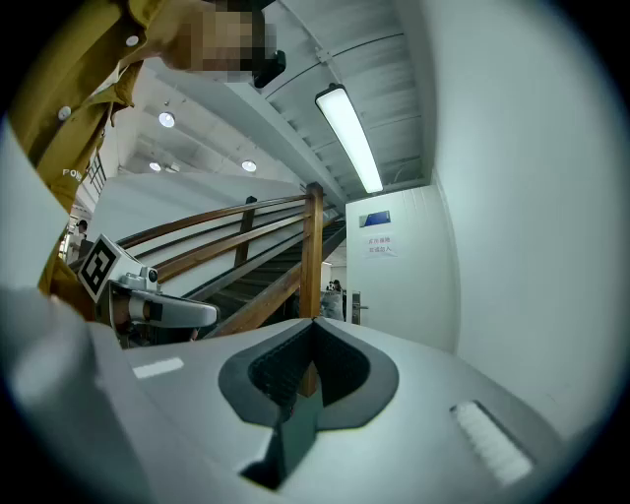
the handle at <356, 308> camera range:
121.3 cm.
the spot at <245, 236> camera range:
89.3 cm.
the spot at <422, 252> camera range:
100.9 cm.
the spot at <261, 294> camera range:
107.1 cm.
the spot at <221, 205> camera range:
213.0 cm.
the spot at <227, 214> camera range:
79.2 cm.
